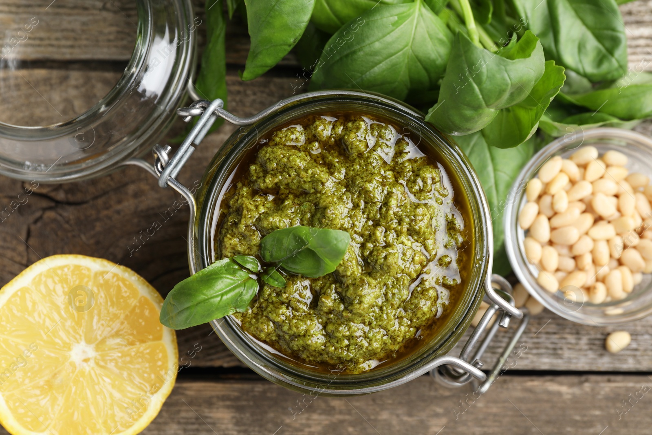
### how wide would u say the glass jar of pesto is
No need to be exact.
Approximately 0.09 meters.

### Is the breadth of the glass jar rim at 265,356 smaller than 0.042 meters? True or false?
False.

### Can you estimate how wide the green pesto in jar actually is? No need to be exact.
Approximately 0.08 meters.

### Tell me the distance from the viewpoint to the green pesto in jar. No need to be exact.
Approximately 0.23 meters.

